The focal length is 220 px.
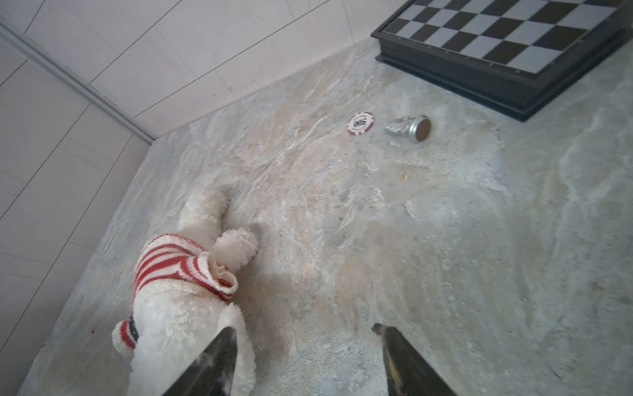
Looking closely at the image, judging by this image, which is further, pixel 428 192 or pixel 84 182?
pixel 84 182

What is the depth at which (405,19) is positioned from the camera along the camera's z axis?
1.083 feet

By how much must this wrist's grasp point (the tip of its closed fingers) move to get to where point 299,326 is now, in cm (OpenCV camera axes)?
(-0.5, 6.7, 15.3)

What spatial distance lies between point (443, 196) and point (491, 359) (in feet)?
0.448

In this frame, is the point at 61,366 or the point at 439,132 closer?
the point at 439,132

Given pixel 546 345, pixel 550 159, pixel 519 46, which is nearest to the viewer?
pixel 546 345

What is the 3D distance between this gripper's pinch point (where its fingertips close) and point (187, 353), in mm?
157

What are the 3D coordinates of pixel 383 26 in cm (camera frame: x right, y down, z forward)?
(12.2, -27.0, 34.4)

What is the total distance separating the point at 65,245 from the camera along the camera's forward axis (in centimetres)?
60.2

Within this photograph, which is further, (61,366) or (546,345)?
(61,366)

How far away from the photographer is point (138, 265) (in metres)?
0.281

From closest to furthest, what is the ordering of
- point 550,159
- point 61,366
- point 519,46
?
1. point 550,159
2. point 519,46
3. point 61,366

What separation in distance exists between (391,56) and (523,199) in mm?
275

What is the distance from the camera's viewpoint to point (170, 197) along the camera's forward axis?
52.2 cm

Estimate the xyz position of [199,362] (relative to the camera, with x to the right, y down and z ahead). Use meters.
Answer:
(-0.034, 0.046, 0.073)

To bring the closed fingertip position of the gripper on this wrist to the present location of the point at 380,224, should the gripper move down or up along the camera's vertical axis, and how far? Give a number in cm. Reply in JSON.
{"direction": "up", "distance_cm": 3.8}

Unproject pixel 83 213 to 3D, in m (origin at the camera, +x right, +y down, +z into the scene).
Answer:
(-0.634, -0.002, 0.638)

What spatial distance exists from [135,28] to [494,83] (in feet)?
2.255

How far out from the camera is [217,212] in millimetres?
372

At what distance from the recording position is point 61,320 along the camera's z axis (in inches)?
20.47

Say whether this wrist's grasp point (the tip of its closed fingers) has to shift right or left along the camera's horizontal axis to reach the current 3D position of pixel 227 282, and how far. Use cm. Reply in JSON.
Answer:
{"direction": "left", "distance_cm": 8.7}

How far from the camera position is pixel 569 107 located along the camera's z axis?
8.43 inches

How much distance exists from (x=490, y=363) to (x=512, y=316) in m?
0.037

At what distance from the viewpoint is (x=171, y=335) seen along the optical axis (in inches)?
7.92

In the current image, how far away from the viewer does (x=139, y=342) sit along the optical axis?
21.0 cm

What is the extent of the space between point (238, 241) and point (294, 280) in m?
0.093

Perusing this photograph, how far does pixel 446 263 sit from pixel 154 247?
0.331 meters
